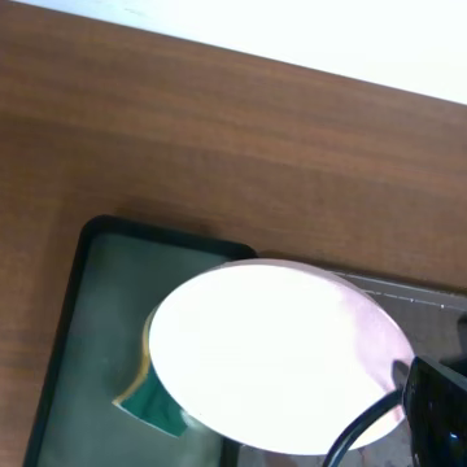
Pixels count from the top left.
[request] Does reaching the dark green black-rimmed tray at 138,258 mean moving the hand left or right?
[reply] left
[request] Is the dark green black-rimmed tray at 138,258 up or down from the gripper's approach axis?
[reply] down
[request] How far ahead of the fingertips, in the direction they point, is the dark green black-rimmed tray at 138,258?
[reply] approx. 0.321 m
